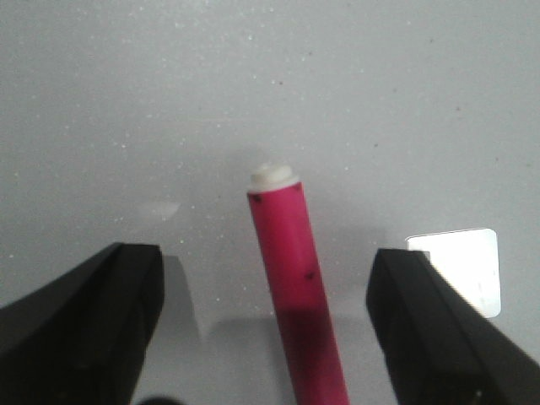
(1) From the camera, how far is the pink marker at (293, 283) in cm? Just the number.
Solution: 11.6
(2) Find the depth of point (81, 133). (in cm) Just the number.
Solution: 12.6
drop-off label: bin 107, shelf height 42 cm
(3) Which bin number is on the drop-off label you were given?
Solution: Bin 107.
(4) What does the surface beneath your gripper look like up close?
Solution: It is grey and sprinkled with small dark specks.
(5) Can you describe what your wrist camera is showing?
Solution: I'm looking down at a speckled grey surface with my two dark, blurry fingers at the lower edge. A slim pinkish-red stick-like object with a pale tip lies between them, running off the bottom of the view. To the right is a small white square with rounded corners.
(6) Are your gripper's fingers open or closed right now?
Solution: They are open, with a wide gap between them.
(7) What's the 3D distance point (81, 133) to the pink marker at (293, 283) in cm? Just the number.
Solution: 7.7
